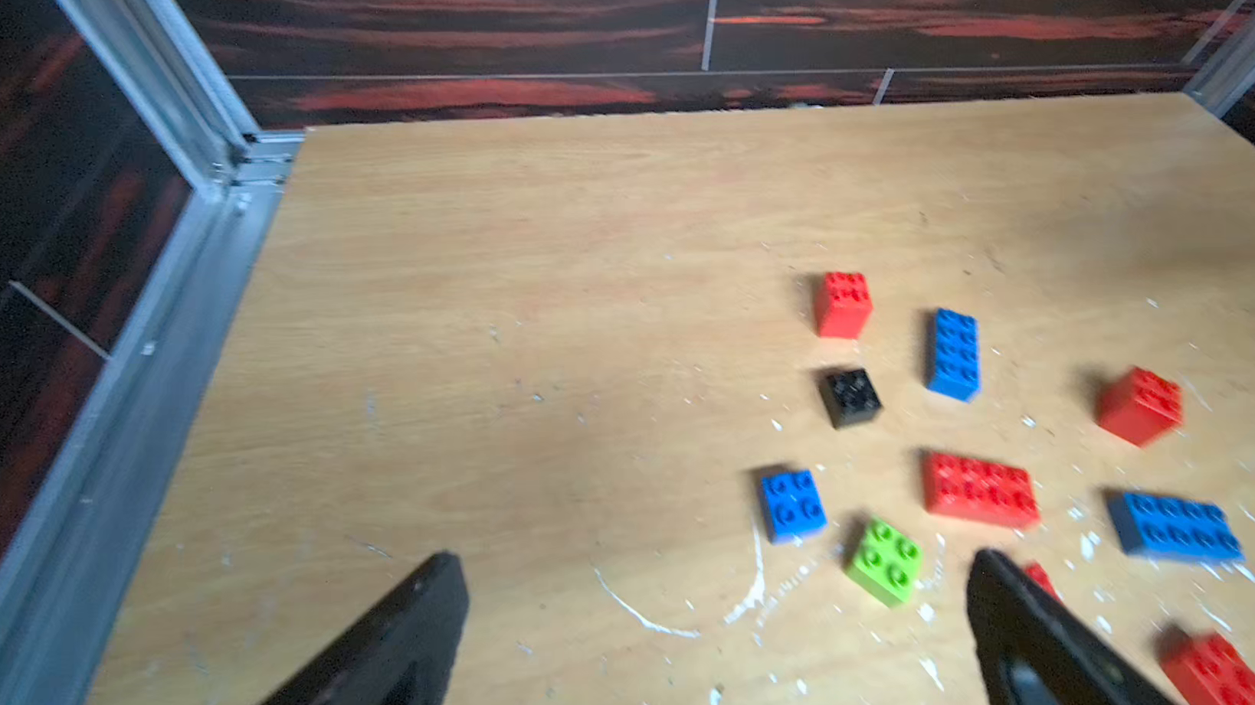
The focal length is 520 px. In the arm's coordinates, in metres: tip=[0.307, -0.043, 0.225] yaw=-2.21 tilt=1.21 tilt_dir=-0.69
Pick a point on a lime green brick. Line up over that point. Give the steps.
Lime green brick: pixel (883, 569)
Going straight down, the gripper lands at: (652, 701)
Offset right in the picture: about 0.126 m
Offset up in the picture: about 0.055 m
Picture right, in the arm's axes = (cos(yaw), sin(yaw)) = (cos(-2.21), sin(-2.21)) = (-0.597, -0.803)
Picture up, in the arm's axes = (-sin(yaw), cos(yaw)) = (0.803, -0.597)
Move = offset right * picture right + offset up * picture up = 0.126 * (-0.597, -0.803) + 0.055 * (0.803, -0.597) = (-0.031, -0.134) m
New position = tip + move = (0.307, -0.043) + (-0.031, -0.134) = (0.276, -0.177) m
Distance to move = sqrt((-0.031)^2 + (-0.134)^2) = 0.138 m
Lined up before the move (within 0.02 m)? 0.138 >= 0.02, so no
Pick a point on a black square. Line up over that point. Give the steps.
Black square: pixel (852, 400)
Going straight down, the gripper lands at: (652, 701)
Offset right in the picture: about 0.126 m
Offset up in the picture: about 0.152 m
Picture right, in the arm's axes = (cos(yaw), sin(yaw)) = (cos(-2.21), sin(-2.21)) = (-0.597, -0.803)
Picture up, in the arm's axes = (-sin(yaw), cos(yaw)) = (0.803, -0.597)
Move = offset right * picture right + offset up * picture up = 0.126 * (-0.597, -0.803) + 0.152 * (0.803, -0.597) = (0.047, -0.192) m
New position = tip + move = (0.307, -0.043) + (0.047, -0.192) = (0.354, -0.235) m
Distance to move = sqrt(0.047^2 + (-0.192)^2) = 0.198 m
Lined up before the move (within 0.02 m)? 0.198 >= 0.02, so no
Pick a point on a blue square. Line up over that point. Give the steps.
Blue square: pixel (791, 496)
Going straight down, the gripper lands at: (652, 701)
Offset right in the picture: about 0.078 m
Offset up in the picture: about 0.091 m
Picture right, in the arm's axes = (cos(yaw), sin(yaw)) = (cos(-2.21), sin(-2.21)) = (-0.597, -0.803)
Picture up, in the arm's axes = (-sin(yaw), cos(yaw)) = (0.803, -0.597)
Move = offset right * picture right + offset up * picture up = 0.078 * (-0.597, -0.803) + 0.091 * (0.803, -0.597) = (0.027, -0.117) m
New position = tip + move = (0.307, -0.043) + (0.027, -0.117) = (0.334, -0.160) m
Distance to move = sqrt(0.027^2 + (-0.117)^2) = 0.120 m
Lined up before the move (within 0.02 m)? 0.120 >= 0.02, so no
